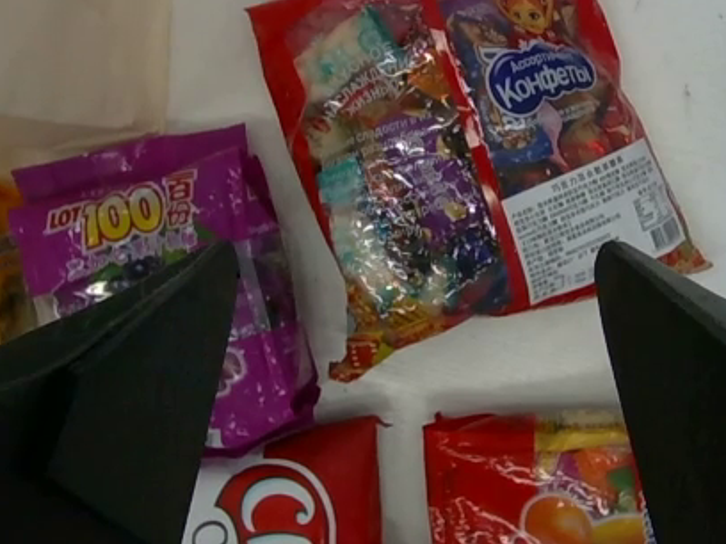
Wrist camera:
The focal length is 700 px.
How far forward of the tool tip is the red candy packet at (470, 123), along the tool axis? Answer: 156 mm forward.
How far must the arm move sideways so the gripper is aligned with the red candy packet at (470, 123)? Answer: Close to 25 mm to the right.
